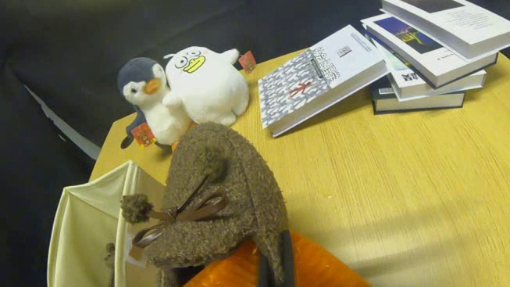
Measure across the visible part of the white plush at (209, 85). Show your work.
True span ≈ 16.7 cm
Edge pixels: (168, 83), (248, 88)
Span in pixels = sqrt((248 - 168)^2 + (88 - 83)^2) = 80 px
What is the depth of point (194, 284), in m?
0.09
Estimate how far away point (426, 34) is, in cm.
36.3
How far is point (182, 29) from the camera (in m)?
0.67
